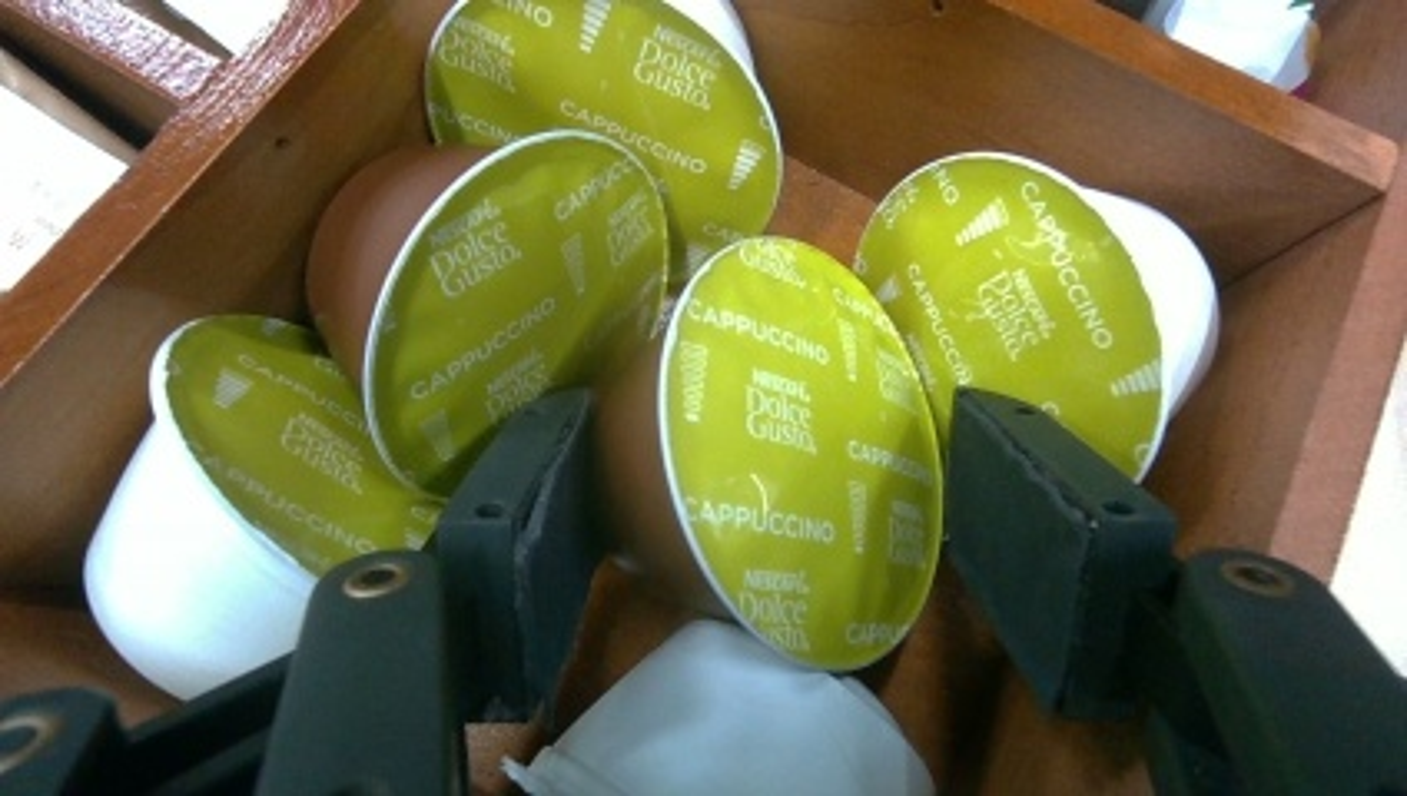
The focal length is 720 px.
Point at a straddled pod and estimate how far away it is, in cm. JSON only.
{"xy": [798, 449], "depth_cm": 8.6}
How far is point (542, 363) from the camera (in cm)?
9.8
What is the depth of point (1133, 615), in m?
0.06
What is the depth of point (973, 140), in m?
0.11
